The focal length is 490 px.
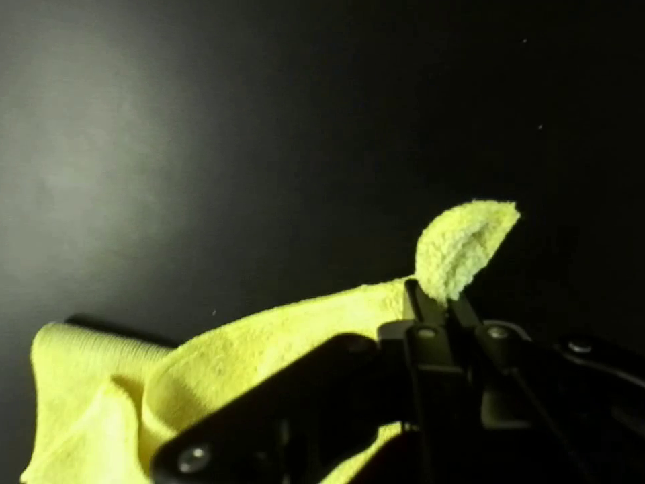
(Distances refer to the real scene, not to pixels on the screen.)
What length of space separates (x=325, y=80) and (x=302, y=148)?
0.03 m

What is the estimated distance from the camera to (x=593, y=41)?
0.20 meters

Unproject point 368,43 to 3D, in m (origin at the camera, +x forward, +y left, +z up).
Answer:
(0.218, -0.021, 0.088)

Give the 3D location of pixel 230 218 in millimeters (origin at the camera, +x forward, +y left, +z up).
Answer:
(249, 46, 12)

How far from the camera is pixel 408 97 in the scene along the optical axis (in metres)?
0.22

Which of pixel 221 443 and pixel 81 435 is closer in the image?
pixel 221 443

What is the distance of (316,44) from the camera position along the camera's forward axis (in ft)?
0.73

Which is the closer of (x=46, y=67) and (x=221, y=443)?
(x=221, y=443)

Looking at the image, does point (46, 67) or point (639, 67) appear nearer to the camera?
point (639, 67)

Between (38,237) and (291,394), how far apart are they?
0.738ft

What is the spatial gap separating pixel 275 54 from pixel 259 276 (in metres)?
0.11

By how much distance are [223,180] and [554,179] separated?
156mm

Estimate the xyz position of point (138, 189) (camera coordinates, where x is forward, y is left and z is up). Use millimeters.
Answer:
(254, 93, 26)

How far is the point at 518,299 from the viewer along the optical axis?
233 mm

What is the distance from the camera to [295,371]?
110 mm

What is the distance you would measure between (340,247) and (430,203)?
4.8 centimetres

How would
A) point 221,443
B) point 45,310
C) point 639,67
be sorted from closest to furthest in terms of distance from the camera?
point 221,443
point 639,67
point 45,310

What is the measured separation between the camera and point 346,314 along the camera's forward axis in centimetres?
22.9

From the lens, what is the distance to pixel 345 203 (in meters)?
0.24

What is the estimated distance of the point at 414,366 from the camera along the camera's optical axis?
10.6 cm

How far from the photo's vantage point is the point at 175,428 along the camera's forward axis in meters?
0.24

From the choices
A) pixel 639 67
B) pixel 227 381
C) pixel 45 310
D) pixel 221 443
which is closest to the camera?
pixel 221 443

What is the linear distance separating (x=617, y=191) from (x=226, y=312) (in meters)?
0.20
